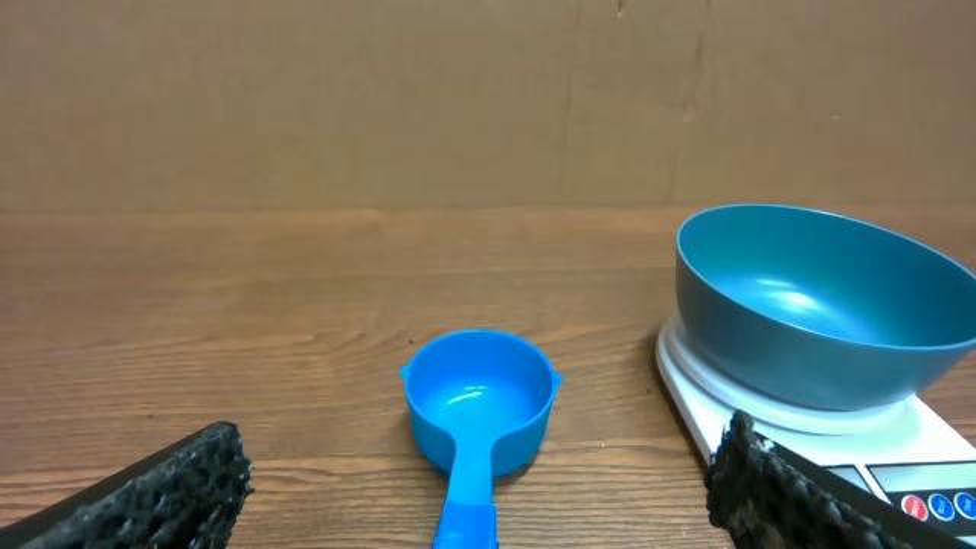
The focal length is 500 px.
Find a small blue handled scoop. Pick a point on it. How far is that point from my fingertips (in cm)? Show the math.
Where the fingertips would meet: at (484, 451), depth ≈ 9.5 cm
Small blue handled scoop: at (476, 412), depth ≈ 30.9 cm
Forward = object depth − fingertip depth = 30.9 − 9.5 = 21.4 cm
Right of the fingertips ≈ -0.7 cm
Down from the fingertips ≈ 5.1 cm
Total distance = √(forward² + right² + down²) = √(21.4² + (-0.7)² + 5.1²) = 22.0 cm
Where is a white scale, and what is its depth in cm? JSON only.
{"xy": [694, 404], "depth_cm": 30.4}
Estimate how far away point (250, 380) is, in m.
0.344
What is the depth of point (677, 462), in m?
0.294
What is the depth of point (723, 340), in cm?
28.1
